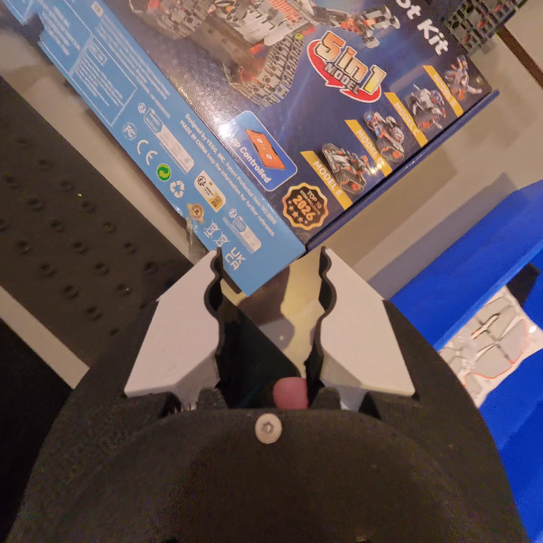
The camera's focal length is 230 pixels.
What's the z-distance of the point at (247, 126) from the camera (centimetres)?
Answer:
15
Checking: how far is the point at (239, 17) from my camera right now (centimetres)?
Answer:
16
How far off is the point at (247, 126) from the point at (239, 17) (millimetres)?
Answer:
81
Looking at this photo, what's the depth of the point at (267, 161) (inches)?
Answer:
6
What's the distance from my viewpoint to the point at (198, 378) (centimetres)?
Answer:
7
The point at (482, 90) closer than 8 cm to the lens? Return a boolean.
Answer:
False
